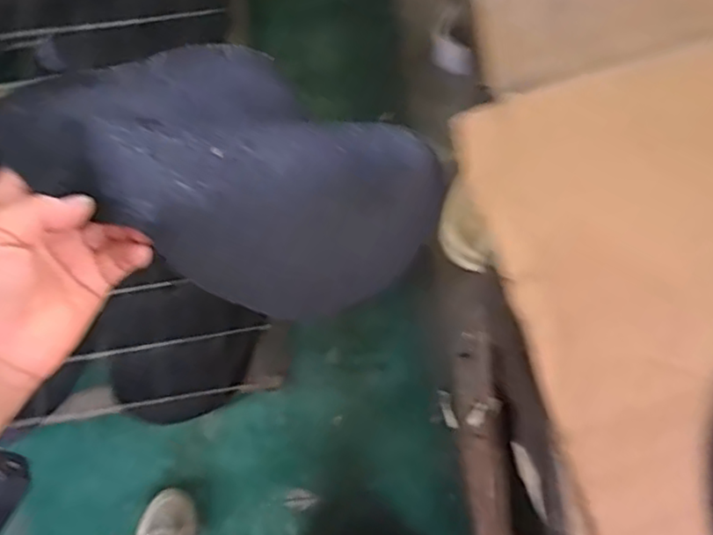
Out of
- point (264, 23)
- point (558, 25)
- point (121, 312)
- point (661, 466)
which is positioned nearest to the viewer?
point (661, 466)

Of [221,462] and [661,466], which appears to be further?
[221,462]

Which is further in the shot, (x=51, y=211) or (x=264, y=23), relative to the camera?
(x=264, y=23)

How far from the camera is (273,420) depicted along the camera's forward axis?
1.244 m

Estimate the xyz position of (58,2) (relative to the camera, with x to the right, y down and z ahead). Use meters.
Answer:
(-0.555, -0.494, 1.230)

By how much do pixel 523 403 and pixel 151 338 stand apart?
2.332ft

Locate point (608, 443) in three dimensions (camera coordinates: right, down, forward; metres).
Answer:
(0.209, 0.146, 0.537)

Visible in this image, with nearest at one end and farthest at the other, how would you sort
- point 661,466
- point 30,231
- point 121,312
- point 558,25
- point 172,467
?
point 30,231
point 661,466
point 558,25
point 121,312
point 172,467

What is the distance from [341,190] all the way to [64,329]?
199mm

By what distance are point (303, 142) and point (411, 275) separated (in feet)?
2.582

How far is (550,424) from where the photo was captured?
1.774 ft

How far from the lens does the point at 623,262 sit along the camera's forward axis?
1.841 feet

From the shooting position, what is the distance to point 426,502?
3.892 ft

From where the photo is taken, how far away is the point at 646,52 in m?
0.589

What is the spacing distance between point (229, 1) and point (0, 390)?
111.1 centimetres

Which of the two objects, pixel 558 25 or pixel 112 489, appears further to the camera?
pixel 112 489

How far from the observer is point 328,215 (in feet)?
1.454

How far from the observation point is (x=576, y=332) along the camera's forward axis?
0.550m

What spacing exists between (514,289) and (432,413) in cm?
75.5

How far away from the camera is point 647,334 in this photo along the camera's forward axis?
0.554 metres

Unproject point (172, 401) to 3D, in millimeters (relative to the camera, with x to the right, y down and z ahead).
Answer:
(-298, 218, 1076)

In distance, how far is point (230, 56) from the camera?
589mm

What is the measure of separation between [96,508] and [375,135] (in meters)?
0.989
